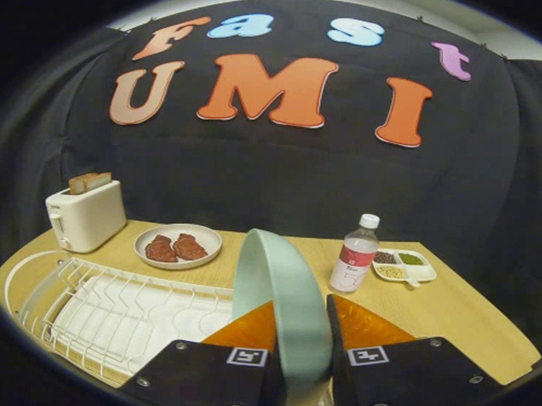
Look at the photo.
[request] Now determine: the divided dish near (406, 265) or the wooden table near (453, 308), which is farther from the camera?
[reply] the divided dish
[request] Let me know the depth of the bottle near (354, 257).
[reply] 35.8 centimeters
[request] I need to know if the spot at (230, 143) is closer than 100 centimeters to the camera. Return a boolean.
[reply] true
